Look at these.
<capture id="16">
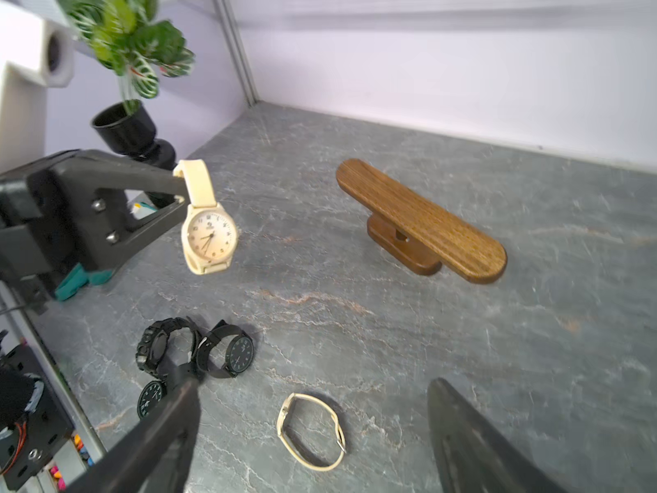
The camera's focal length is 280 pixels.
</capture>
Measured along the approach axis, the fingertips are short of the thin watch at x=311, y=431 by 0.118 m.
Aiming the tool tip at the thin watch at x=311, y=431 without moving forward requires 0.001 m to the left and 0.217 m down.
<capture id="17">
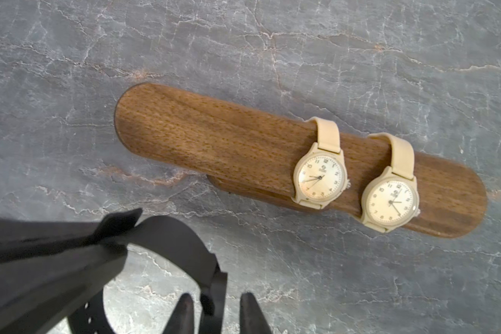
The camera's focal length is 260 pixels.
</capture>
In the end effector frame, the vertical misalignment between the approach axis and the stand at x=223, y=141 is 0.025 m up.
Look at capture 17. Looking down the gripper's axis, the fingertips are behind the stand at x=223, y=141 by 0.097 m.
